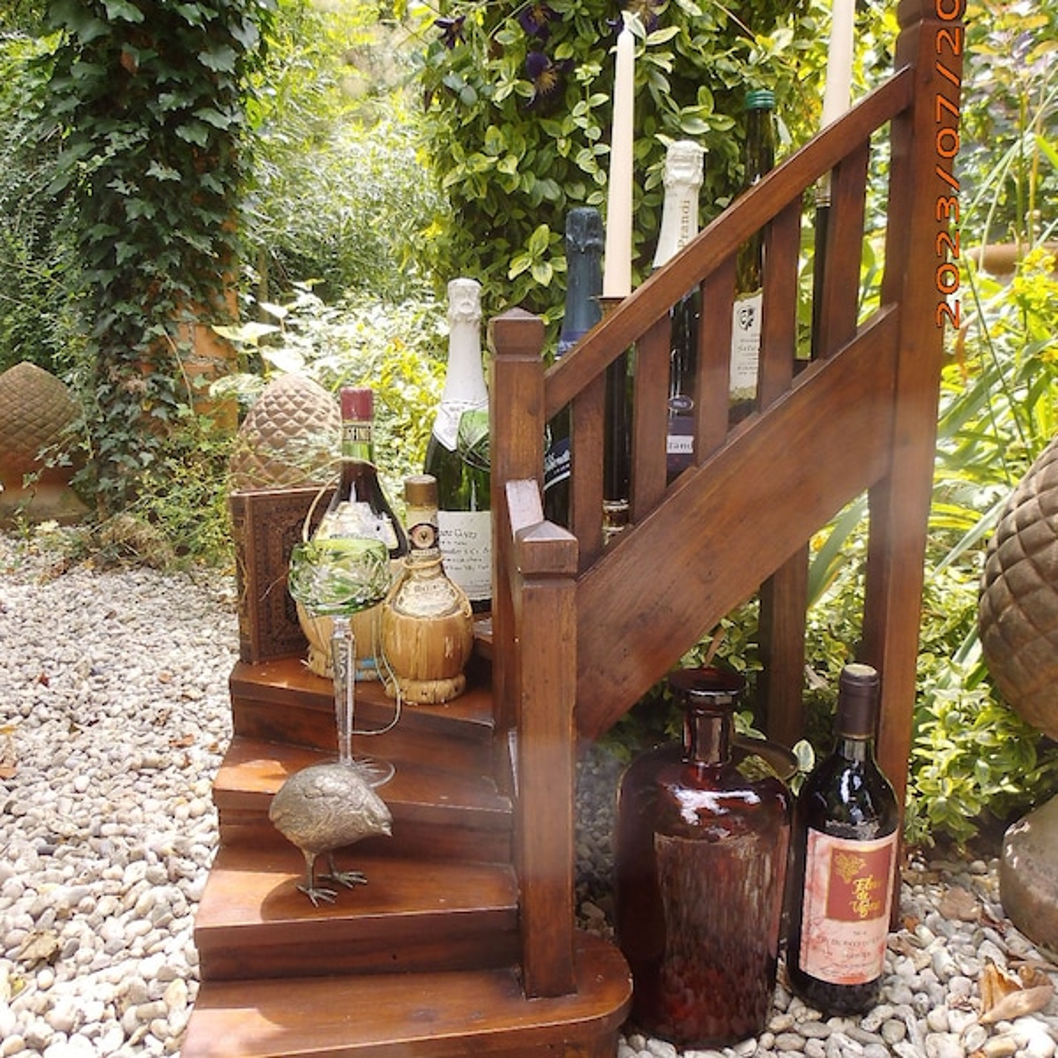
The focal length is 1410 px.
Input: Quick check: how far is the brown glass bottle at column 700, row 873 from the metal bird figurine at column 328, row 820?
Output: Roughly 0.34 metres.
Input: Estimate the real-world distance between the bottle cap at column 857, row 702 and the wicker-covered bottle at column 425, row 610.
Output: Best guess: 0.43 metres.
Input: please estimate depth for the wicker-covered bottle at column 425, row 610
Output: Around 1.41 metres.
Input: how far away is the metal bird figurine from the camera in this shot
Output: Approximately 1.25 metres.
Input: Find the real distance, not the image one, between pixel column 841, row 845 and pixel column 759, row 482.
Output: I get 0.34 metres.
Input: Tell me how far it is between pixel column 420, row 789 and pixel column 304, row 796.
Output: Somewhere around 0.16 metres.
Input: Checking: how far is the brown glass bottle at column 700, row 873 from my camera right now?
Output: Somewhere near 1.27 metres.
